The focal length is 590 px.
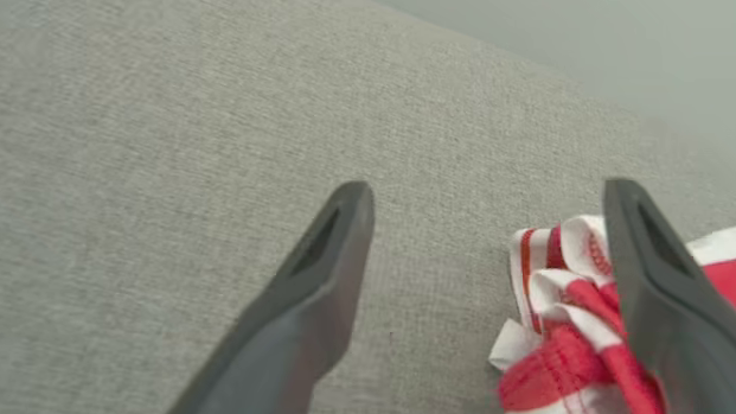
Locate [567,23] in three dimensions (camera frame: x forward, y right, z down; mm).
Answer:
(644, 232, -214)

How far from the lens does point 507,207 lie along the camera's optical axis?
26.0cm

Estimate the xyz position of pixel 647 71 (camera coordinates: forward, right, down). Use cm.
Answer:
(66.5, 34.2, -16.4)

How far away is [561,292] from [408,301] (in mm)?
76

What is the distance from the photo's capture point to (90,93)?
0.763ft

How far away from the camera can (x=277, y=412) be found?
76mm

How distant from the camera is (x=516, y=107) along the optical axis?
32.2 cm

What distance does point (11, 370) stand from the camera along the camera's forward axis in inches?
6.56

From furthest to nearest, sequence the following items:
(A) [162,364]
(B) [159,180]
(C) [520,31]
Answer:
(C) [520,31] > (B) [159,180] > (A) [162,364]

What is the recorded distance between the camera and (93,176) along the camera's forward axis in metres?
0.209

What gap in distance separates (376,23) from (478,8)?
360 millimetres

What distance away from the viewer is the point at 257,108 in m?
0.255

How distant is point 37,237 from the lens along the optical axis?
7.48 inches

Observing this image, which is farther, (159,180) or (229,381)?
(159,180)

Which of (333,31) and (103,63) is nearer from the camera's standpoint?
(103,63)

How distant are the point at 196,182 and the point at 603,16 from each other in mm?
566

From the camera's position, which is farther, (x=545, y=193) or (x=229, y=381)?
(x=545, y=193)

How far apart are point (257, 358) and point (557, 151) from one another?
25.8 cm

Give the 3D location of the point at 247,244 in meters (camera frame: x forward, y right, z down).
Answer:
(0.209, -0.040, 0.012)

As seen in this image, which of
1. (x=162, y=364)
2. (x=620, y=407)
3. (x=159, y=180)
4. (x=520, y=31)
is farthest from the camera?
(x=520, y=31)

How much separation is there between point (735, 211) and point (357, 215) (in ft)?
1.048

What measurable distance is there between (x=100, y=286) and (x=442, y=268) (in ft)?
0.369

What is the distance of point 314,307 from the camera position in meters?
0.086
